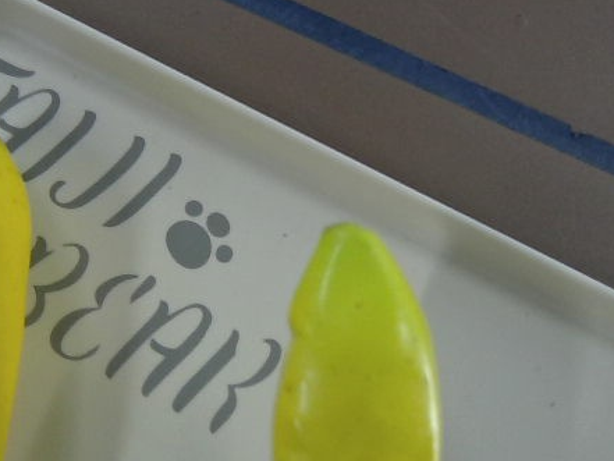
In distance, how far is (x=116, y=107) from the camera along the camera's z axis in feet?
0.628

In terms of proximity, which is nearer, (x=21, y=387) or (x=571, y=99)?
(x=21, y=387)

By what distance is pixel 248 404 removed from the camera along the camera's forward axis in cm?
18.1

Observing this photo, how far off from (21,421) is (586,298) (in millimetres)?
162

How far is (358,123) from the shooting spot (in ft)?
0.660

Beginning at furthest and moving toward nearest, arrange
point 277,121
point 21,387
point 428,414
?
point 277,121, point 21,387, point 428,414

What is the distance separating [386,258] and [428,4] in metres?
0.108

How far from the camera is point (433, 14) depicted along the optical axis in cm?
21.0

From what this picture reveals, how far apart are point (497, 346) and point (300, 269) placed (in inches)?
2.43

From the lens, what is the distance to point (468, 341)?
0.626 ft

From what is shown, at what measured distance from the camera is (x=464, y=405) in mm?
188

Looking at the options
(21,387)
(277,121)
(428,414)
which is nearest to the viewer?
(428,414)

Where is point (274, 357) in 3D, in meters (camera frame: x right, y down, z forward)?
(-0.009, 0.036, 0.184)

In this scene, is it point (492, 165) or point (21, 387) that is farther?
point (492, 165)

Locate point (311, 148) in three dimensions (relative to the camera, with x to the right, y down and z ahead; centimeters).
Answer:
(0.1, -2.4, 19.0)

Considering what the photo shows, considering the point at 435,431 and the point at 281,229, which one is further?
the point at 281,229

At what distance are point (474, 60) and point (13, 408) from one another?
0.172 meters

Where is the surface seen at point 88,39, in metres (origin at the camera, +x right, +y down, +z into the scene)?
(-0.065, -0.057, 0.189)

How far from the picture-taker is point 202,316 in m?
0.184

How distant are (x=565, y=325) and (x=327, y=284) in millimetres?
93

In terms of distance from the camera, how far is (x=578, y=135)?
20.8 cm

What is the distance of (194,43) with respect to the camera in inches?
7.88

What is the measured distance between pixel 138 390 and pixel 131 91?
0.285 ft
